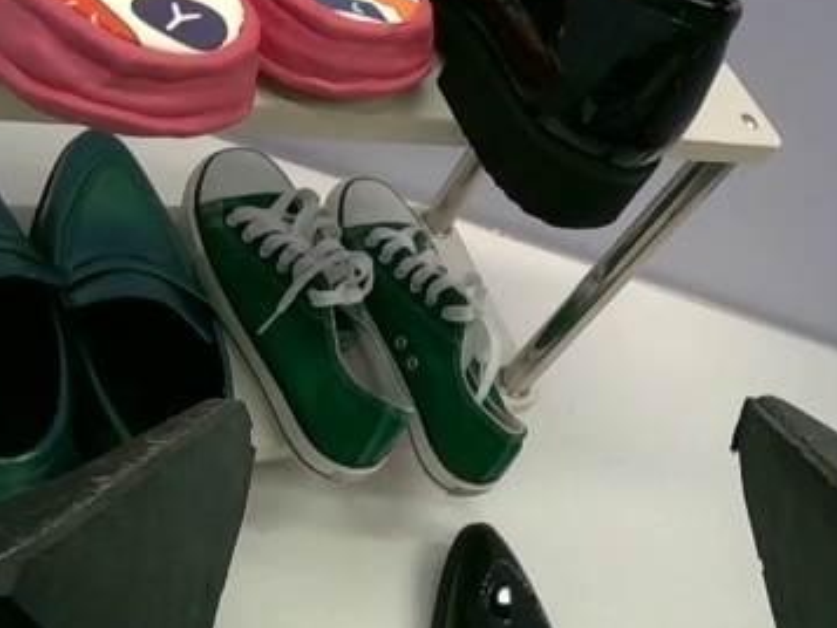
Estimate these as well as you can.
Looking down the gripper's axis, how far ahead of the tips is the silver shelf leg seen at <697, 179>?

Approximately 32.3 cm

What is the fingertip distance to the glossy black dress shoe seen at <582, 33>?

Approximately 21.6 cm

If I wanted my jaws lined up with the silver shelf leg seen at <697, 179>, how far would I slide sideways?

Right by 10.7 cm

